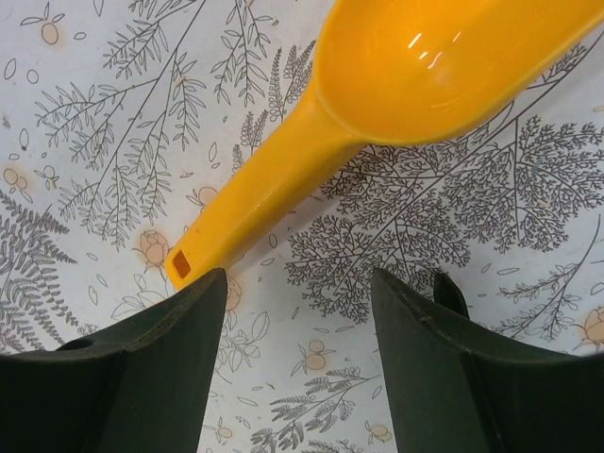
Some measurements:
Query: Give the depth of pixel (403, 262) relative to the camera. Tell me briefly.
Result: I'd say 17.4cm.
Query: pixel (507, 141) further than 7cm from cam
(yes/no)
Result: Yes.
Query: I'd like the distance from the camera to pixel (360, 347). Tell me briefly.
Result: Roughly 19.7cm from the viewpoint.
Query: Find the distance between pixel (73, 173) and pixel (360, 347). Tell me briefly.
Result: I get 17.3cm.
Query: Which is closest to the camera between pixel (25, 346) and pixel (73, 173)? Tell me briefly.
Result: The closer one is pixel (73, 173).
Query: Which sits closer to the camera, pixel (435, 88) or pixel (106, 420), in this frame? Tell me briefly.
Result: Pixel (106, 420), it seems.
